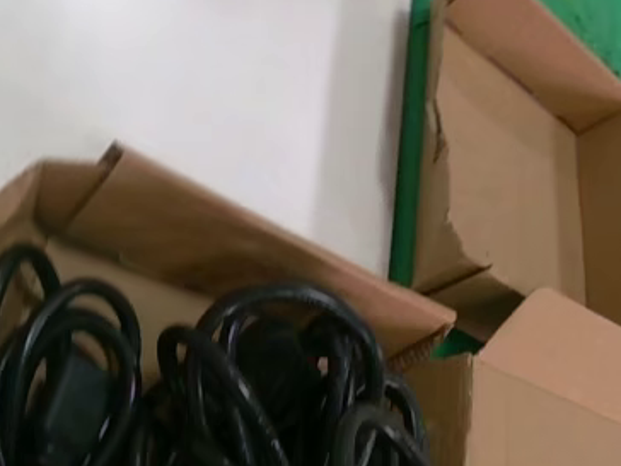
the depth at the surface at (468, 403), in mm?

Approximately 306 millimetres.

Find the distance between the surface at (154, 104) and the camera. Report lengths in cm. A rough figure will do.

Approximately 33 centimetres.

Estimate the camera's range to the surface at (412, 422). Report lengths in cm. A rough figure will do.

Approximately 28 centimetres.

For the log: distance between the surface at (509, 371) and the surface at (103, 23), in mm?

Approximately 260 millimetres.

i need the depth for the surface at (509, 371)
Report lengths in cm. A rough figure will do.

Approximately 33 centimetres.

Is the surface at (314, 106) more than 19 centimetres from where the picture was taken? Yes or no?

Yes.

